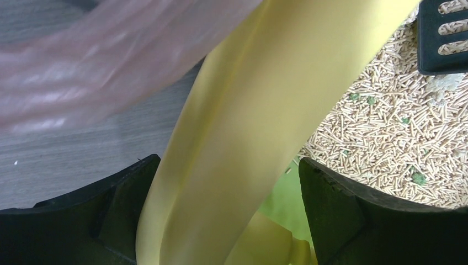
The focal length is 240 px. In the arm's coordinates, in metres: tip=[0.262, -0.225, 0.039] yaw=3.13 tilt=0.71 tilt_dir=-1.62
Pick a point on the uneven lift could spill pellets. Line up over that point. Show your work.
Uneven lift could spill pellets: pixel (386, 133)
Going straight down, the gripper lands at: (229, 152)
Offset right in the image: about 0.110 m
Offset up in the image: about 0.015 m
Image right, in the arm's axes = (cos(yaw), sin(yaw)) = (cos(3.13), sin(3.13)) = (-1.000, 0.012)
Image up, in the arm's axes = (-sin(yaw), cos(yaw)) = (-0.012, -1.000)
Move = offset right * image right + offset up * image up = 0.110 * (-1.000, 0.012) + 0.015 * (-0.012, -1.000) = (-0.110, -0.014) m
Goal = tip + move = (0.262, -0.225) + (-0.110, -0.014) = (0.152, -0.239) m
Distance to move = sqrt((-0.110)^2 + (-0.014)^2) = 0.111 m
Lined up before moving (within 0.02 m)? 0.111 >= 0.02, so no
